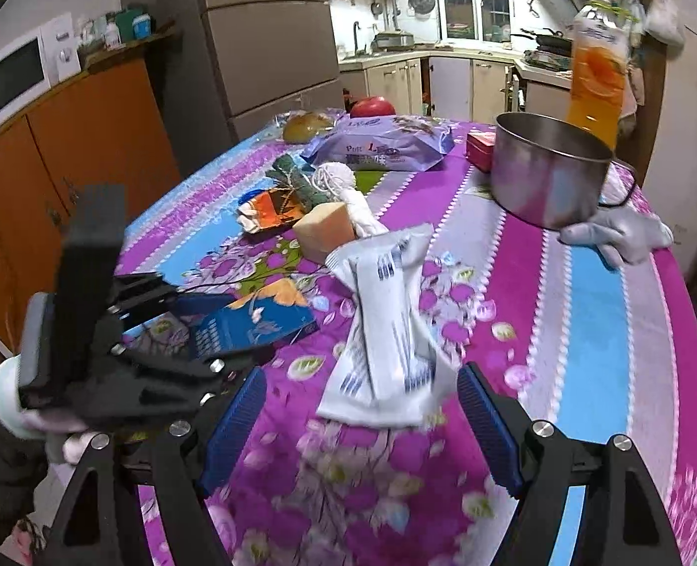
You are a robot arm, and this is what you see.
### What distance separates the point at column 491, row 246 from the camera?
Roughly 253 mm.

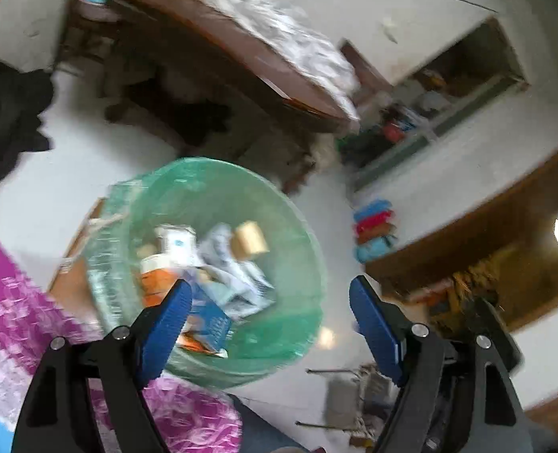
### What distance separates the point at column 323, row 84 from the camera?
Roughly 686 mm.

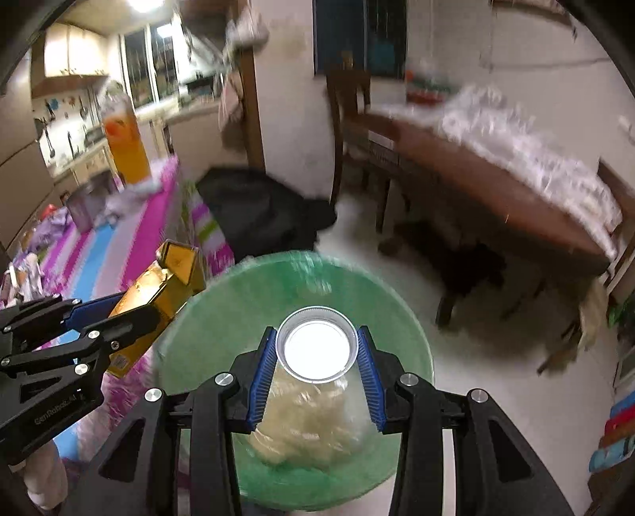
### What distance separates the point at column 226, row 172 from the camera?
Roughly 1419 mm.

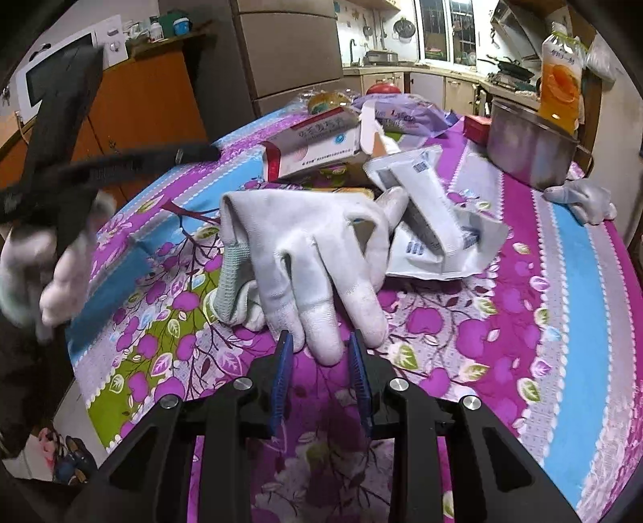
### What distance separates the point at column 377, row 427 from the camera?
Roughly 65 mm.

